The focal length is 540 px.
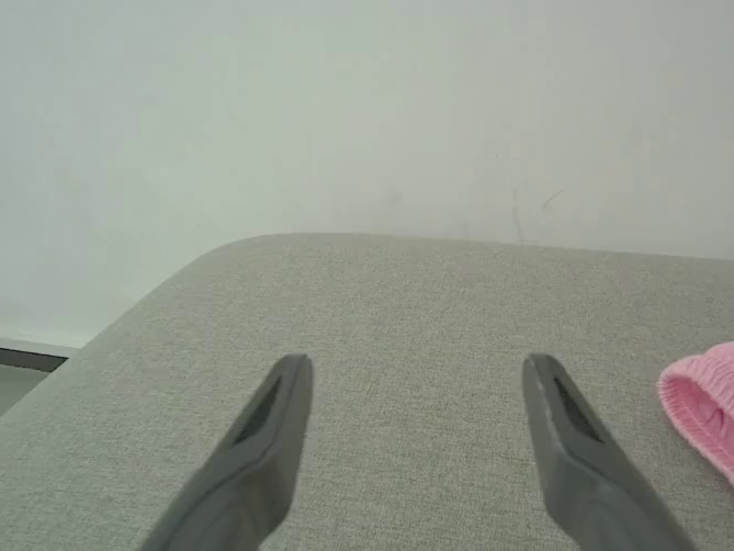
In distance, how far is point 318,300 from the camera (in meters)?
0.398

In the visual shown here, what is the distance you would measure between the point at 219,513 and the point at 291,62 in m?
0.600

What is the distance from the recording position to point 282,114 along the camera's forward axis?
64.3 cm

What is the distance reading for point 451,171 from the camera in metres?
0.609

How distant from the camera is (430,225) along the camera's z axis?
650 mm

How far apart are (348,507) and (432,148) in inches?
17.63

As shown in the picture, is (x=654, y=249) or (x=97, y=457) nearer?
(x=97, y=457)

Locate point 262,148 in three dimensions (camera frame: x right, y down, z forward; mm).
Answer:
(-123, -150, 672)

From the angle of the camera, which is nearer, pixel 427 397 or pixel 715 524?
pixel 715 524

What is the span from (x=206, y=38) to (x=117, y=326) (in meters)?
0.357

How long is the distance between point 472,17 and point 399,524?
47.1 cm

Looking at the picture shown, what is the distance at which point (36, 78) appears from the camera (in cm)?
72.3

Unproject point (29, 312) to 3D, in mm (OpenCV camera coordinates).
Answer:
(-566, 63, 980)

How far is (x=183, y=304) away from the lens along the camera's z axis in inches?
16.81

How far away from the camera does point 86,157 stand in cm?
76.6

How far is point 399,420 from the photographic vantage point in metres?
0.271

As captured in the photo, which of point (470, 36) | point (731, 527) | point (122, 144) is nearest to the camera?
point (731, 527)

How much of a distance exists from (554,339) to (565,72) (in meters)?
0.322

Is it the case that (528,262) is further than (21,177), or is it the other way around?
(21,177)

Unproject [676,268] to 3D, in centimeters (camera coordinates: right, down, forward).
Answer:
(23.9, -0.6, 39.7)

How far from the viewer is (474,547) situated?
20.7cm

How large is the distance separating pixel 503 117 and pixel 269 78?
26.2 centimetres

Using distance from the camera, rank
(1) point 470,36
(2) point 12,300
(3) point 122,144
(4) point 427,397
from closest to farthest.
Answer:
(4) point 427,397 < (1) point 470,36 < (3) point 122,144 < (2) point 12,300
